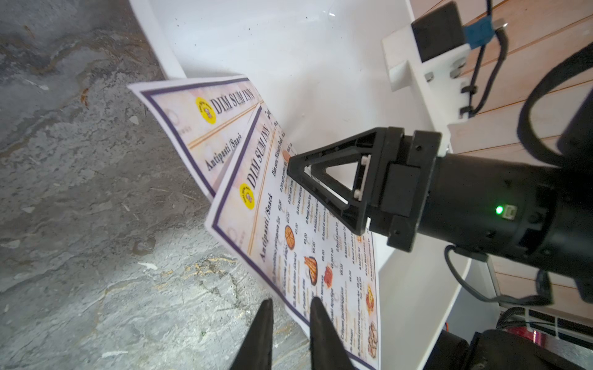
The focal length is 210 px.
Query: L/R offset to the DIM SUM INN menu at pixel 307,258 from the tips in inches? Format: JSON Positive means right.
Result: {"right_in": 0.4}
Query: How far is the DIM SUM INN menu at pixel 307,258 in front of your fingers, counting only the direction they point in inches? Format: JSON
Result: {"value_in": 1.5}
